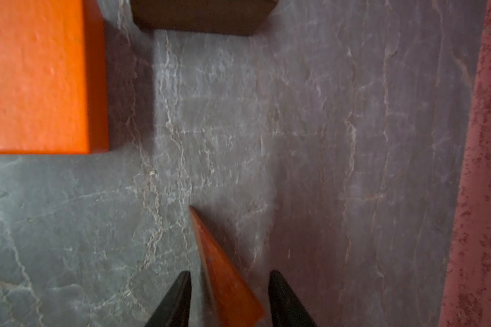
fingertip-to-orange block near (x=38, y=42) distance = 11.2 cm
